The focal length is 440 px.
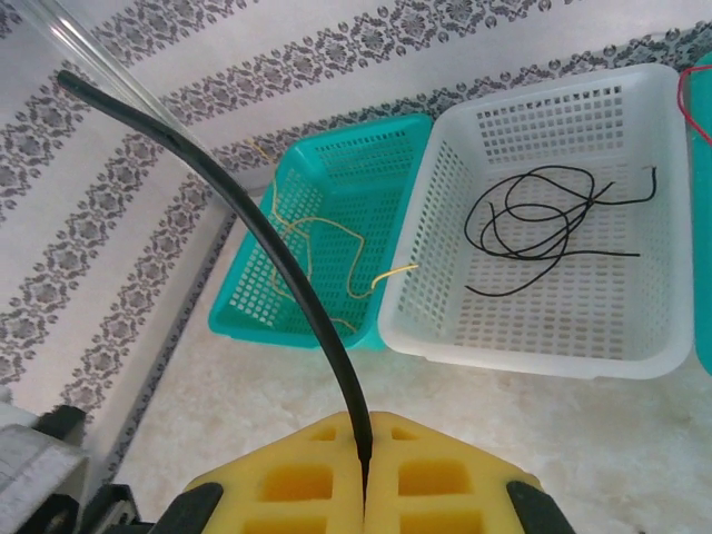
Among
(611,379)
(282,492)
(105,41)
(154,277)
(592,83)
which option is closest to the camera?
(282,492)

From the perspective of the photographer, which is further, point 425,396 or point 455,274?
point 455,274

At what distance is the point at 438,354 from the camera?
0.401 meters

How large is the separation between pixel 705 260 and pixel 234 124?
72.1cm

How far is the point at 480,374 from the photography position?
0.481 meters

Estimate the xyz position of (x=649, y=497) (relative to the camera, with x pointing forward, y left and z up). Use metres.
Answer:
(0.358, -0.242, -0.187)

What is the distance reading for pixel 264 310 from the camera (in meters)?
0.652

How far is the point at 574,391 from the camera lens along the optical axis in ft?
1.401

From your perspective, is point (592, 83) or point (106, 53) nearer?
point (592, 83)

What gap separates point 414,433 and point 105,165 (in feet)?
2.701

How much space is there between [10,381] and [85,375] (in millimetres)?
102

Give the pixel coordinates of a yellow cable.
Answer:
[354,263]

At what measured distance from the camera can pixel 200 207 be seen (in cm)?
90.6

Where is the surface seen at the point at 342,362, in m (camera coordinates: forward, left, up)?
(0.075, 0.002, -0.016)

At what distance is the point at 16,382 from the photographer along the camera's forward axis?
0.634m

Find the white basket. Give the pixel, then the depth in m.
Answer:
(534, 335), 0.468 m

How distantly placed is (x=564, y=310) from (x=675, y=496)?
18.5cm

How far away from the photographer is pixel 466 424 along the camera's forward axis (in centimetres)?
46.1

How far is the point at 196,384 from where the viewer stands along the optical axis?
695mm
